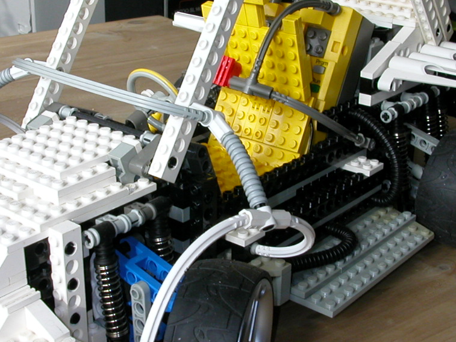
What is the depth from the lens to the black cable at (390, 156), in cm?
48.7
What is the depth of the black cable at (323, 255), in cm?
43.2
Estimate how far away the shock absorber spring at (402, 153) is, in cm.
50.6
